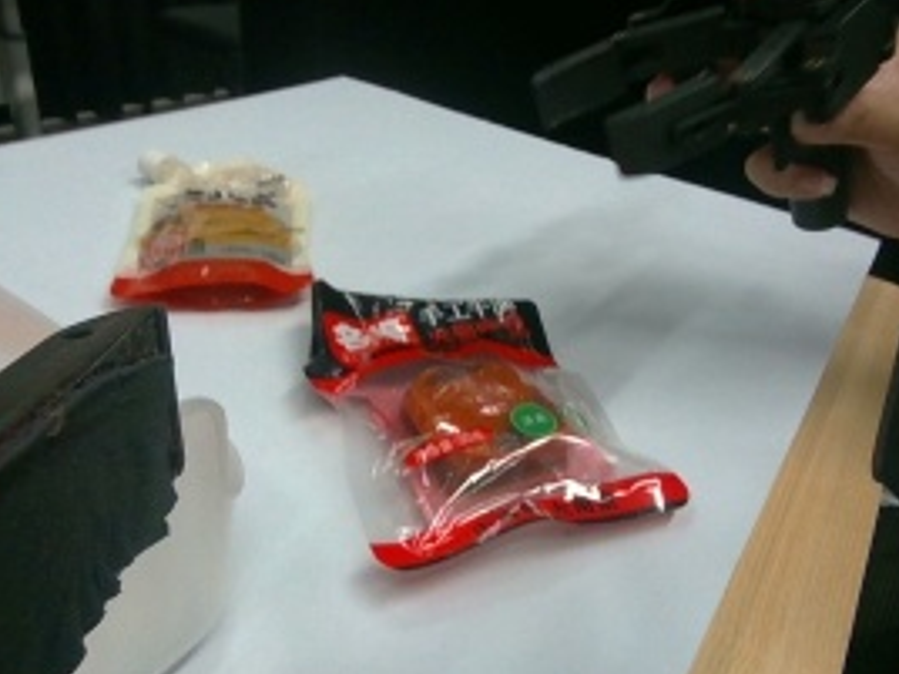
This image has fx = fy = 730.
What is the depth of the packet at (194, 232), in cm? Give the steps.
True span ≈ 9.3 cm
Edges: (131, 226), (308, 244)
Span in the image = √((308 − 131)² + (244 − 226)²) = 178 px
Depth = focal length × true span ÷ span in the image = 730 × 9.3 ÷ 178 = 38.1 cm
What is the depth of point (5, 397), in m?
0.067
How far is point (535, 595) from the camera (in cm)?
22.6
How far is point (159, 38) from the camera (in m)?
2.394
